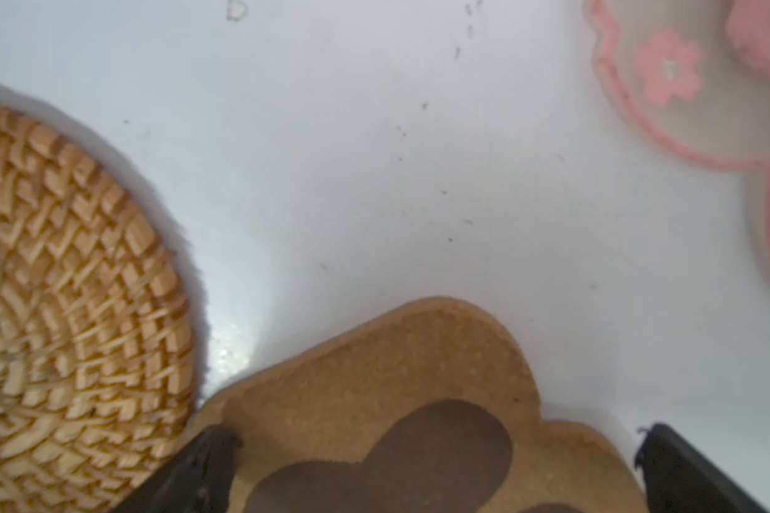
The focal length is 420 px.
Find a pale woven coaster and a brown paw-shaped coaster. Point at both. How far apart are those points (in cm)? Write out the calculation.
Pale woven coaster: pixel (24, 336), depth ≈ 9.2 cm
Brown paw-shaped coaster: pixel (409, 489), depth ≈ 10.1 cm
Difference in the image plane ≈ 9.2 cm
Depth difference = 10.1 - 9.2 = 0.9 cm
Straight-line distance = √(difference in the image plane² + depth difference²) = √(9.2² + 0.9²) = 9.2 cm
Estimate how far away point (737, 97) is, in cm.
8.9
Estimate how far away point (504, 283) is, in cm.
9.8
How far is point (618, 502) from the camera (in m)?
0.102
